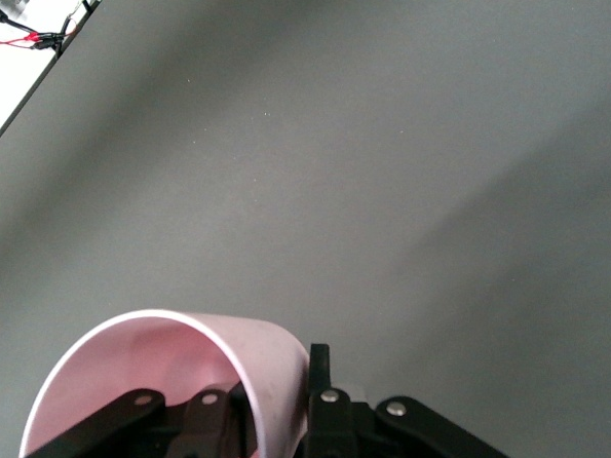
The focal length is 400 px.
Measured from the camera, the farther of the cup near (157, 366) and the spot at pixel (154, 283) is the spot at pixel (154, 283).
The picture puts the spot at pixel (529, 318) at a depth of 46 centimeters.
In this image, the depth of the spot at pixel (345, 305) is roughly 51 centimeters.
The z-distance from the camera to the spot at pixel (328, 77) is 46 centimeters.
The camera is separated from the spot at pixel (337, 239) by 49 centimeters.
The spot at pixel (51, 44) appears at a camera distance of 52 centimeters.
The spot at pixel (60, 27) is at a depth of 52 centimeters.
A straight line from the cup near (157, 366) to the spot at pixel (60, 27) would be 53 centimeters long.
